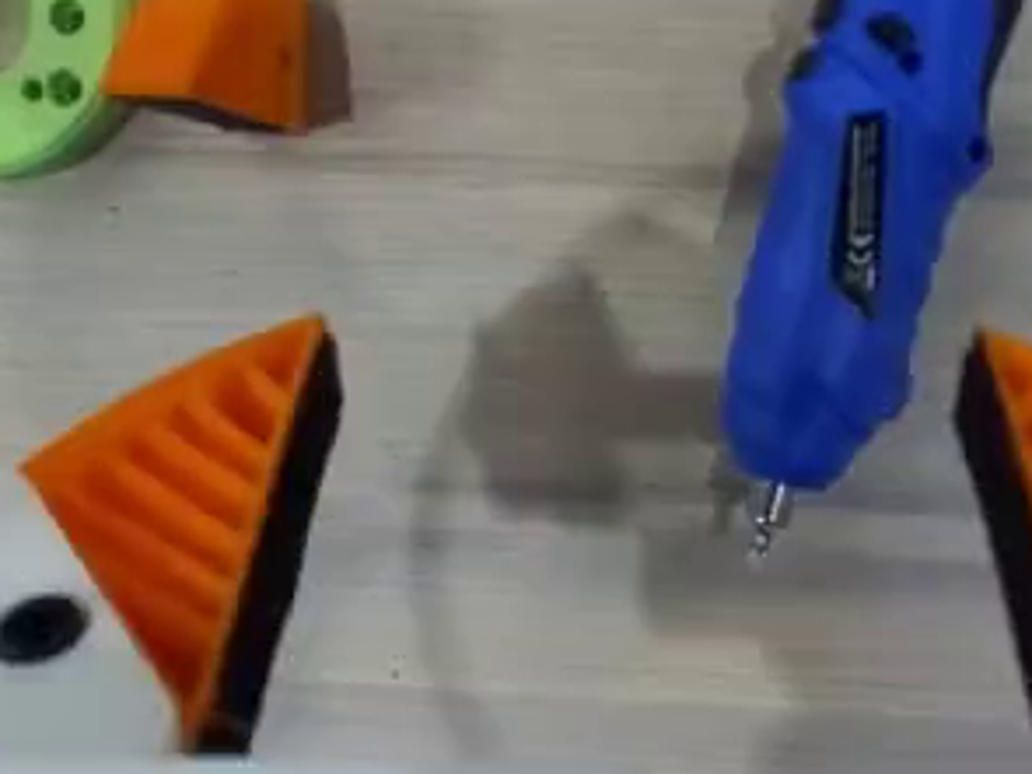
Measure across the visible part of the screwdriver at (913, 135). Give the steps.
Actual size ≈ 5.4 cm
Endpoints: (783, 106), (988, 152)
Size in the image = √((988 - 783)² + (152 - 106)²) = 210 px
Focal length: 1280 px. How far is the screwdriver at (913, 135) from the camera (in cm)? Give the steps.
Distance from the camera = focal length · actual size / size in the image = 1280 · 5.4 / 210 = 32.9 cm
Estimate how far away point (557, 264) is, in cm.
36.1
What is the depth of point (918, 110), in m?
0.315
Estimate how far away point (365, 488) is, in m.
0.365
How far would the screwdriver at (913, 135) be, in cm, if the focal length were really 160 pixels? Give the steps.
Distance from the camera = focal length · actual size / size in the image = 160 · 5.4 / 210 = 4.1 cm
